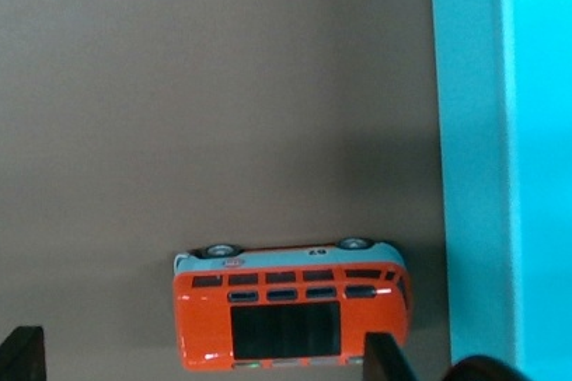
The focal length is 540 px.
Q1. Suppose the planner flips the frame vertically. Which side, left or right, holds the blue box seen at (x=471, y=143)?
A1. right

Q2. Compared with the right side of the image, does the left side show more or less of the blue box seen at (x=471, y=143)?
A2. less

